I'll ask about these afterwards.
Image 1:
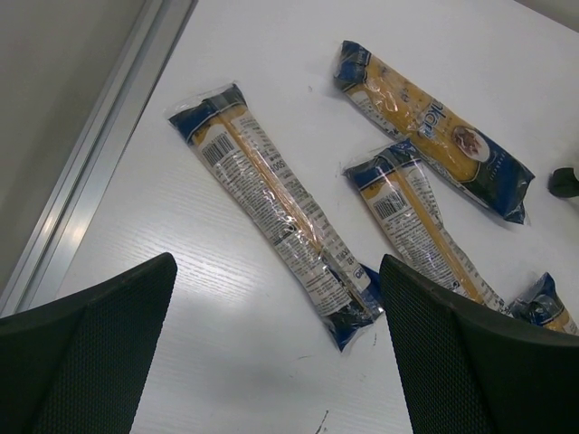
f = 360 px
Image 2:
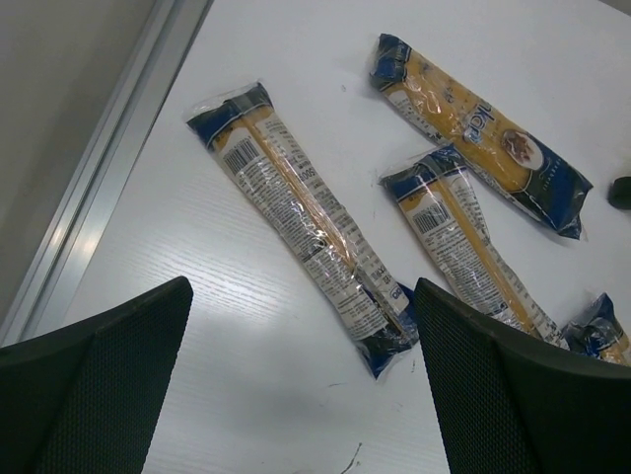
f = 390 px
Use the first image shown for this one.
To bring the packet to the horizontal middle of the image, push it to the left.
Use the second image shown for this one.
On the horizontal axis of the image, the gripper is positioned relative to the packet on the left.
